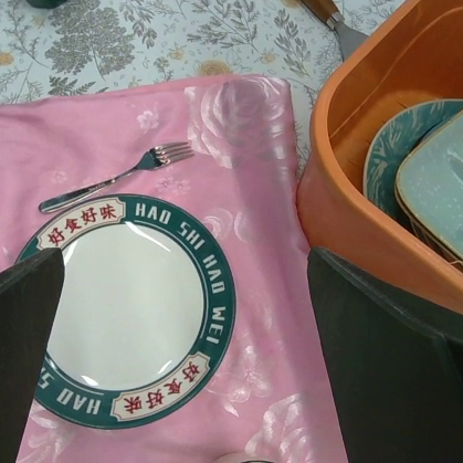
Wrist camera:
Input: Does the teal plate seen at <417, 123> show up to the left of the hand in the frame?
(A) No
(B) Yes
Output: A
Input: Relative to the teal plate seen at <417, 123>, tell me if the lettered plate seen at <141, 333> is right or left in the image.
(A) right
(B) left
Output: B
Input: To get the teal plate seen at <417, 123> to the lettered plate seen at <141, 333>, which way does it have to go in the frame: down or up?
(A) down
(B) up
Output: A
